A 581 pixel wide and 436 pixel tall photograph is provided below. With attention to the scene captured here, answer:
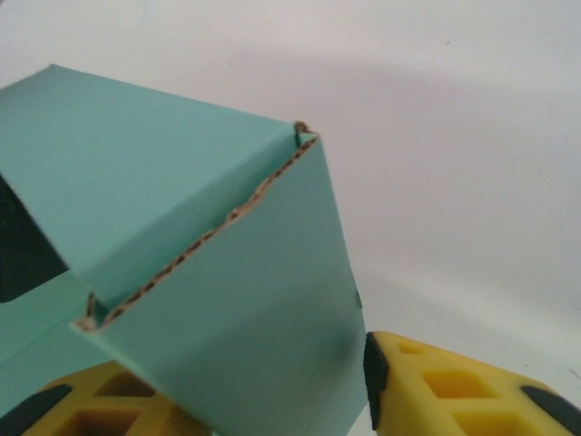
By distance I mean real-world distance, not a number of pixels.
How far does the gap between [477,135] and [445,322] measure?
5.41 inches

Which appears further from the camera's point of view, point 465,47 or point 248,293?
point 465,47

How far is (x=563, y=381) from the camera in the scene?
196mm

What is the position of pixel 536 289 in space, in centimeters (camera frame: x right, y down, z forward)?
(15.0, 4.4, 21.5)

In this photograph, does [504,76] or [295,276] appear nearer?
[295,276]

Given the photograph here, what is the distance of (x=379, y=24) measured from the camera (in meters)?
0.319

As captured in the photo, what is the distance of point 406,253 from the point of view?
0.241 metres

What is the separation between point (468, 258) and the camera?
23.0 centimetres

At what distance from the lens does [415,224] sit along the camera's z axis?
247 millimetres

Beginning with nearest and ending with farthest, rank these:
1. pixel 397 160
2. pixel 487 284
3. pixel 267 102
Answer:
pixel 487 284, pixel 397 160, pixel 267 102

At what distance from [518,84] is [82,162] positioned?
303 millimetres

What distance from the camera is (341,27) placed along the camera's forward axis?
329 millimetres

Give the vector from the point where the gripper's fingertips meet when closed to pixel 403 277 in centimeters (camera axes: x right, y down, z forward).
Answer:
(7.3, 0.4, 14.3)

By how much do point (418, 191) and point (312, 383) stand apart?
0.648 ft

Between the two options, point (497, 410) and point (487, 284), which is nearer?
point (497, 410)

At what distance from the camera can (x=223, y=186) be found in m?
0.054

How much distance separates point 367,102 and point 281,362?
0.260m

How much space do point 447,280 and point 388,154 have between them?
0.333 ft

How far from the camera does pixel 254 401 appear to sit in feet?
0.234

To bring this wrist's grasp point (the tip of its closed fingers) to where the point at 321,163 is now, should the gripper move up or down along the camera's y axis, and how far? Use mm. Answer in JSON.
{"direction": "up", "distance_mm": 45}

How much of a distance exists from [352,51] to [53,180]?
305mm

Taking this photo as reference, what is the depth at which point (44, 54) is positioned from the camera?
43.4cm

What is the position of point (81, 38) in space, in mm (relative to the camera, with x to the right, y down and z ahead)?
(-257, -218, 427)

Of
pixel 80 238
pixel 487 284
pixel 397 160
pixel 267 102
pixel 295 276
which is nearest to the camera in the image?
pixel 80 238

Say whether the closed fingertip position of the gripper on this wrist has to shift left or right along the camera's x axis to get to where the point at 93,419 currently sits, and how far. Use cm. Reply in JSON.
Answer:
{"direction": "left", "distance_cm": 3.5}

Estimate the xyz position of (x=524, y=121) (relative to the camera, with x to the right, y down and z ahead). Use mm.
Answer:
(168, -70, 254)

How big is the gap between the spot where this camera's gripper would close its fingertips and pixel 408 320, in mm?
155
